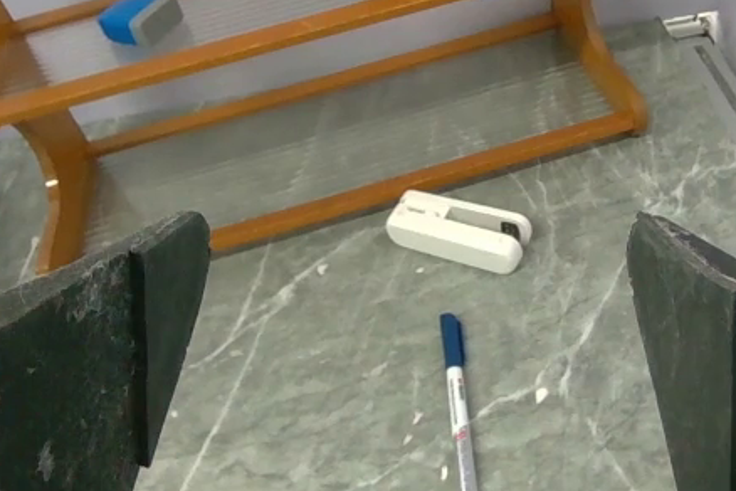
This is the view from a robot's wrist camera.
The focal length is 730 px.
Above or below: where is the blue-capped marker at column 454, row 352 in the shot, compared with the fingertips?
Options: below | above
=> below
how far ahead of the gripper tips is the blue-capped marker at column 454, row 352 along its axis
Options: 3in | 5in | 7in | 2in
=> 5in
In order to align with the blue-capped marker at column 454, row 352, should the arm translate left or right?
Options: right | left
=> right
